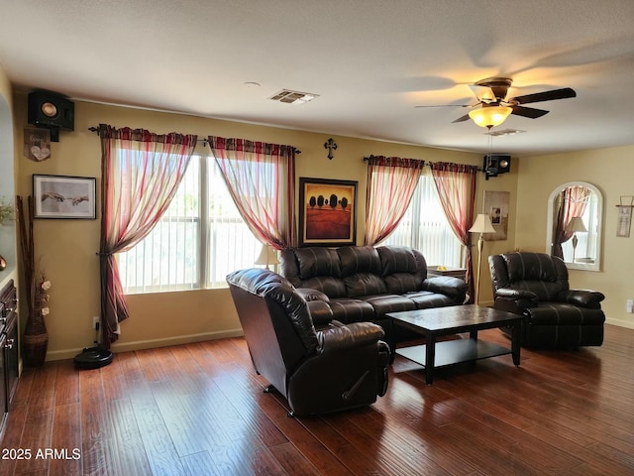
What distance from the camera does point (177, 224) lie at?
4.56 meters

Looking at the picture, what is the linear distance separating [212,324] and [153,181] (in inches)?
67.4

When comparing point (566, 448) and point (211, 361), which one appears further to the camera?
point (211, 361)

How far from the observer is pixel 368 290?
5074 mm

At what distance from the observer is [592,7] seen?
6.73ft

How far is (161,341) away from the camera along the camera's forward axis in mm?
4465

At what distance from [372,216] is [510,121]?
2.04m

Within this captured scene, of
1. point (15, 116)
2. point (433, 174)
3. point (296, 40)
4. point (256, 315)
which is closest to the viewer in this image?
point (296, 40)

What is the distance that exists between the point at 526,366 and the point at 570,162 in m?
3.81

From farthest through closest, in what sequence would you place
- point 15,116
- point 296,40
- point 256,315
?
point 15,116 → point 256,315 → point 296,40

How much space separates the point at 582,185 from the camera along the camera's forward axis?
6.25 meters

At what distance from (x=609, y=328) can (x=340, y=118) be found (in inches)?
182

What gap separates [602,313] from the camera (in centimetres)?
459

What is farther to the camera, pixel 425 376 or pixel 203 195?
pixel 203 195

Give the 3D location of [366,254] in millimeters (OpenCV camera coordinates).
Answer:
(624, 208, 5297)

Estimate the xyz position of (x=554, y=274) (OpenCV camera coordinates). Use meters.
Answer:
(3.05, 0.46, 5.34)

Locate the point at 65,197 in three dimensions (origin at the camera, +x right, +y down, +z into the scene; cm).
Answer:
(-238, -38, 395)

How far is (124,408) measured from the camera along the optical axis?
304 cm

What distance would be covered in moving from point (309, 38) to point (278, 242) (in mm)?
2876

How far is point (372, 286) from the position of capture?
5137 millimetres

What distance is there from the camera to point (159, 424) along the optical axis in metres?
2.81

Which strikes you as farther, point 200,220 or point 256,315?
point 200,220

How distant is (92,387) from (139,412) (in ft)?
2.23
